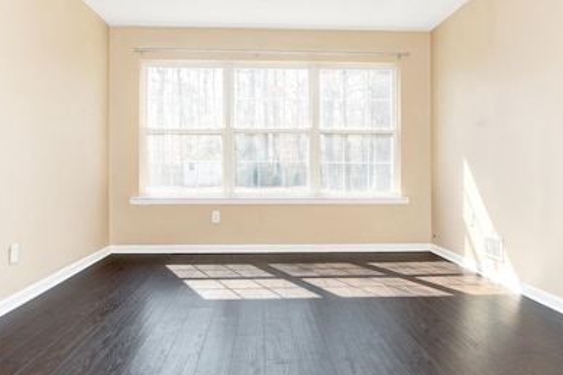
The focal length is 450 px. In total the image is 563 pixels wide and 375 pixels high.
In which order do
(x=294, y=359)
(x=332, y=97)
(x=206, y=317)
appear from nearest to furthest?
1. (x=294, y=359)
2. (x=206, y=317)
3. (x=332, y=97)

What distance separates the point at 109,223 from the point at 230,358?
313 centimetres

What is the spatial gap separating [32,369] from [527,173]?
11.0 ft

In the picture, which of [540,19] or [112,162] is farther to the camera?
[112,162]

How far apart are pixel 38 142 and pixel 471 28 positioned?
3.86 meters

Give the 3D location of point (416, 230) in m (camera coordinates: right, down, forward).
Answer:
(1.53, 0.49, 5.16)

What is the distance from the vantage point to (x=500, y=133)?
12.1 feet

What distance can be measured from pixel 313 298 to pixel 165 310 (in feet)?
3.43

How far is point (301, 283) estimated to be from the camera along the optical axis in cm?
373

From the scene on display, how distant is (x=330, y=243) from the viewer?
5.08 metres

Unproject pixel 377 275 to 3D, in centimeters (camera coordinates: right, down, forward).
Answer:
(84, 77, 400)

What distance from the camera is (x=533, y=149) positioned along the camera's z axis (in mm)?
3258

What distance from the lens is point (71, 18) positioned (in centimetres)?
384

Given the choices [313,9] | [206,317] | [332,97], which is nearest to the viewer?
[206,317]

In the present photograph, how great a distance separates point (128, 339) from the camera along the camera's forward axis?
250 cm

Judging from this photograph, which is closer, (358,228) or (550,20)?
(550,20)

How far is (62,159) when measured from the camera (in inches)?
147

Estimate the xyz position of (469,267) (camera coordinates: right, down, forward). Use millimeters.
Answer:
(1765, 742, 4297)

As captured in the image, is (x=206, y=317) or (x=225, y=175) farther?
(x=225, y=175)

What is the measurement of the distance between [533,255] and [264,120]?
116 inches

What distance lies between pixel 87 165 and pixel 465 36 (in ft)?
12.6

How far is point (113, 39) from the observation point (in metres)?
4.81

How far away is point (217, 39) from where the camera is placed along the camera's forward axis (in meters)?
4.88
